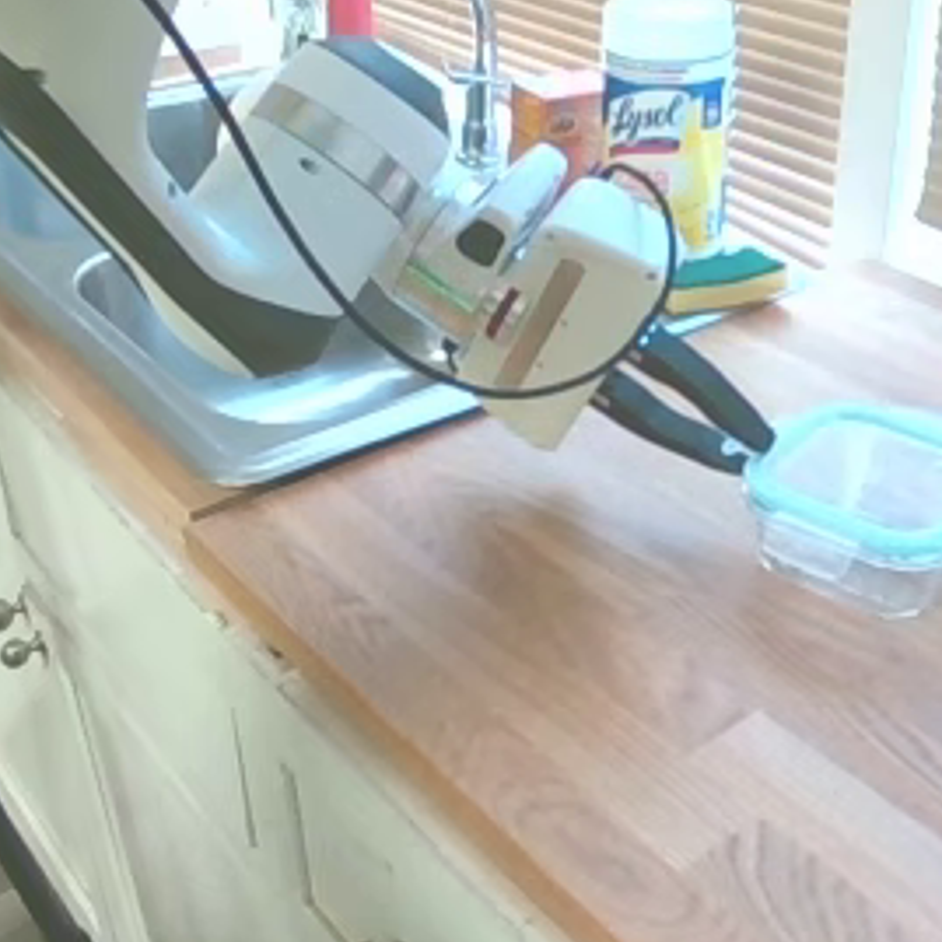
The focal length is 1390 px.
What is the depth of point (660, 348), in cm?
77.1
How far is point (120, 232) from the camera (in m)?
0.591
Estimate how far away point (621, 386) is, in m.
0.815
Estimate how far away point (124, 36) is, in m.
0.525
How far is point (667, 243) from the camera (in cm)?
72.4
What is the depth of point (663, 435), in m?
0.815
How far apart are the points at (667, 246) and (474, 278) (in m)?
0.108
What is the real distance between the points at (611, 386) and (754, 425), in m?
0.089
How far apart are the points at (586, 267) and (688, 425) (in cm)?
13.3
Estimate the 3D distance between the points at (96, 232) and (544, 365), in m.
0.275
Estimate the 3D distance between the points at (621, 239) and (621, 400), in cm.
12.5
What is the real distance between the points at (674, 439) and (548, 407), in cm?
8.0
